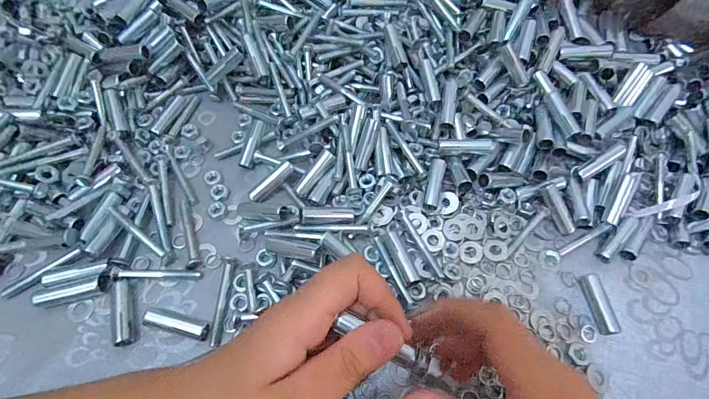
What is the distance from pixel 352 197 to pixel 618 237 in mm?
197

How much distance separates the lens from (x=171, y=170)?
293mm

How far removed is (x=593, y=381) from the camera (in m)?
0.23

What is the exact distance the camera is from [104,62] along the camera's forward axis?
1.025 ft

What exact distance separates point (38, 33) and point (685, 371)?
0.55 metres

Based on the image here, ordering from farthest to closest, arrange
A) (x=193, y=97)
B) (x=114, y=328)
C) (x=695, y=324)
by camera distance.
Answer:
(x=193, y=97) → (x=695, y=324) → (x=114, y=328)

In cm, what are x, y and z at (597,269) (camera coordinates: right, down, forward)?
(17.4, 5.0, 27.0)

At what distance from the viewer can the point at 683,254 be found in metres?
0.28

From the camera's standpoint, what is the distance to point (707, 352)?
0.810 ft

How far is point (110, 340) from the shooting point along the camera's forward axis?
0.759ft

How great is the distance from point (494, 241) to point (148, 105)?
0.995 ft

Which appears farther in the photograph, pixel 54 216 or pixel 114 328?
pixel 54 216

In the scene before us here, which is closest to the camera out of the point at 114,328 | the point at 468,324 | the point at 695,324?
the point at 468,324

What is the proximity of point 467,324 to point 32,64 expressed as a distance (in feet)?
1.23

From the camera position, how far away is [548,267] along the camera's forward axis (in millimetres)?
271

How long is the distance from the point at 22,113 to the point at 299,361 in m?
0.28

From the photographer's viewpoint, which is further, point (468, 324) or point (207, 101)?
point (207, 101)

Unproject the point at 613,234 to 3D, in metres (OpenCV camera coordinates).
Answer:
(0.190, 0.026, 0.275)

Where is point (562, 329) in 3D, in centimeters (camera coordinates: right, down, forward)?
(13.7, 8.6, 24.8)

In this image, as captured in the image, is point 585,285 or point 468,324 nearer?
point 468,324

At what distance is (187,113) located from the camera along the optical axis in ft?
1.06

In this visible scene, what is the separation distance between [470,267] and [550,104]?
14.4 cm

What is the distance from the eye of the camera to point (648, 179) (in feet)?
0.97
